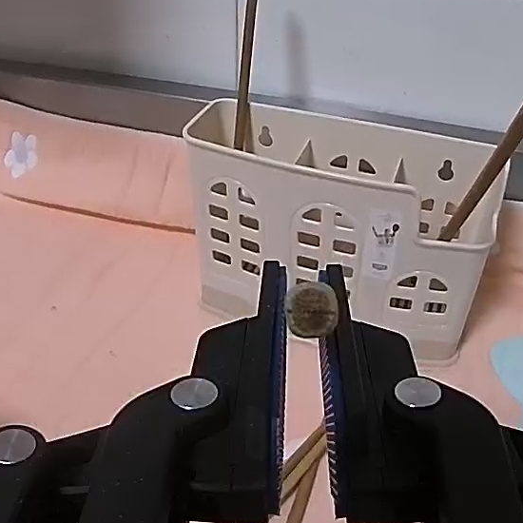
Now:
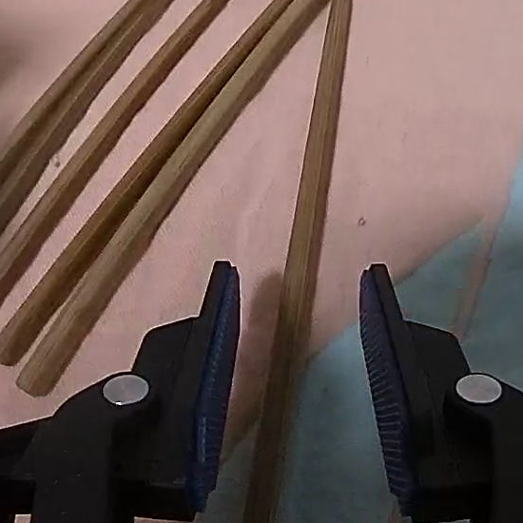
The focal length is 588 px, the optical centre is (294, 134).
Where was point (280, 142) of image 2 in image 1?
out of view
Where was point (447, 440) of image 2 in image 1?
on the gripper
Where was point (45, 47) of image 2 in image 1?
hidden
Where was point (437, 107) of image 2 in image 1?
out of view
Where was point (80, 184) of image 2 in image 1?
out of view
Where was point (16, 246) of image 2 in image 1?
out of view
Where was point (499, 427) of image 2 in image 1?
on the gripper
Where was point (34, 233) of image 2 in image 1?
out of view
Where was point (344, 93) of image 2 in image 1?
out of view
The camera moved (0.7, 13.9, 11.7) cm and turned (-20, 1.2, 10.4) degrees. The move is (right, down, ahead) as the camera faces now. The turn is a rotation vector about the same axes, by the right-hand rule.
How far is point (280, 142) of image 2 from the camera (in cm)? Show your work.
Match in image 1: out of view, so can't triangulate
Depth ≈ 17.6 cm
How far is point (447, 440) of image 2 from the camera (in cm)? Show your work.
Match in image 1: it moves with the camera, so can't triangulate
Depth ≈ 7.2 cm
